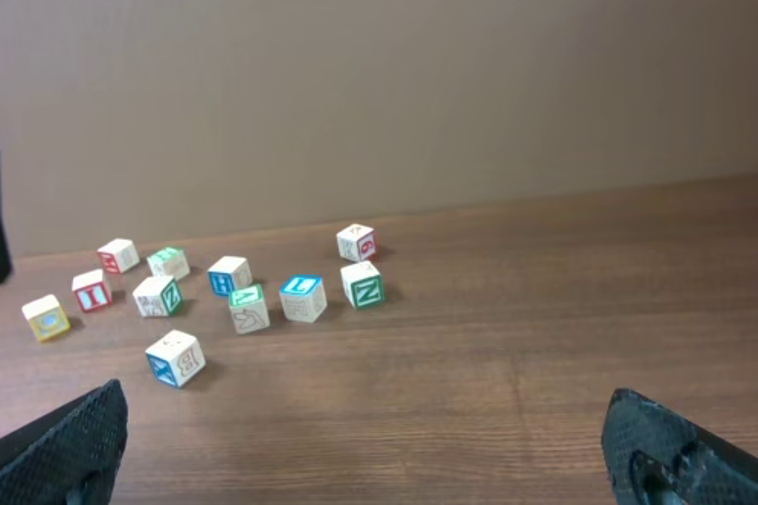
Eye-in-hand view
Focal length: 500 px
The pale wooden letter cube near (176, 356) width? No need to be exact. About 4 centimeters, judging by the image.
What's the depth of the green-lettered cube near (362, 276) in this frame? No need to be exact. 45 centimeters from the camera.
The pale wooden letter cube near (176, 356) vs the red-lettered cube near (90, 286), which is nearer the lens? The pale wooden letter cube sits closer.
